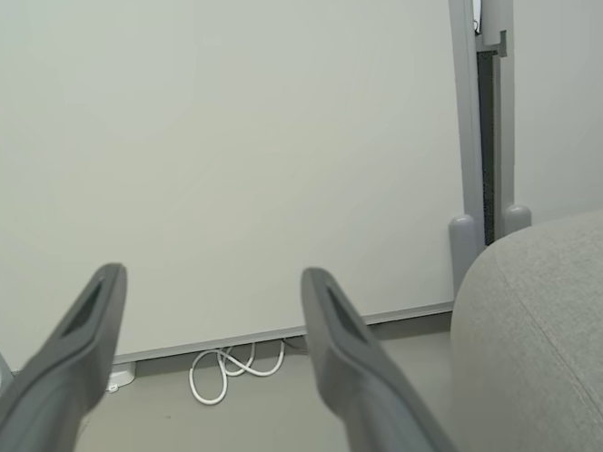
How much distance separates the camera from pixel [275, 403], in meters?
0.786 meters, roughly.
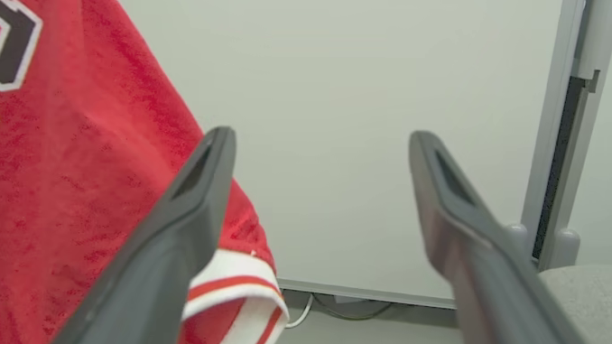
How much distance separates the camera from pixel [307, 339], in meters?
0.835 meters, roughly.
